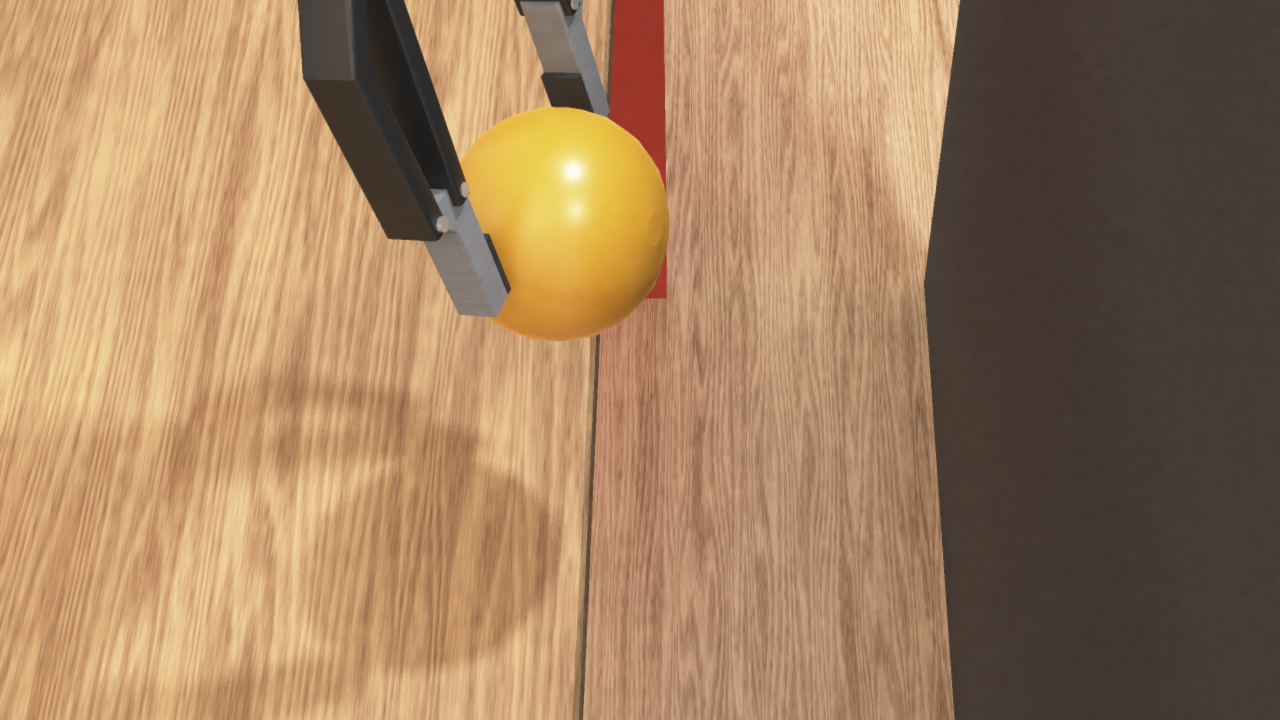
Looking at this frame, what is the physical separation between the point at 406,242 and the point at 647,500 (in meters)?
0.94

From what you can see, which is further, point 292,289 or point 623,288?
point 292,289

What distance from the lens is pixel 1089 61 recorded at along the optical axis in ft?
3.69

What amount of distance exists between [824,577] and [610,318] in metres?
1.10

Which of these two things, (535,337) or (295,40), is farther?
(295,40)

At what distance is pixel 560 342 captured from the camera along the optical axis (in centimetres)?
87.5

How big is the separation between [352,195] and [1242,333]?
35.7 cm

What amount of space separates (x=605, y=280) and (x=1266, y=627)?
0.854 feet

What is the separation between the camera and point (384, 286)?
893mm

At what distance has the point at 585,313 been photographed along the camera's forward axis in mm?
695

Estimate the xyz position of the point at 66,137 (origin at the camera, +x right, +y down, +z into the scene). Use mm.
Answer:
(-239, -93, 947)

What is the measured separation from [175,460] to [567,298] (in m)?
0.22

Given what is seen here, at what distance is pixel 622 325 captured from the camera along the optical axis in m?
1.94

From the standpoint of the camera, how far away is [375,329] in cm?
88.0

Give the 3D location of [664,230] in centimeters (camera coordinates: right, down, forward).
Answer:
(0.8, -4.1, 71.0)

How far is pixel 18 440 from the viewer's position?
0.85 metres

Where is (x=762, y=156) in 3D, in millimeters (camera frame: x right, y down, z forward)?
(111, -184, 2056)

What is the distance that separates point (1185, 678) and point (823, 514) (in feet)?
3.03

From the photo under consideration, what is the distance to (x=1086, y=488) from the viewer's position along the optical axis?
1.12 m

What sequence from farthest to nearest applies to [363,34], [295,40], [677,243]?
[677,243] → [295,40] → [363,34]

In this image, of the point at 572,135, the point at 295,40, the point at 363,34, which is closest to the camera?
the point at 363,34

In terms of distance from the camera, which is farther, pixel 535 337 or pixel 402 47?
pixel 535 337

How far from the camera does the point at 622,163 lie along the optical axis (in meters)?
0.69
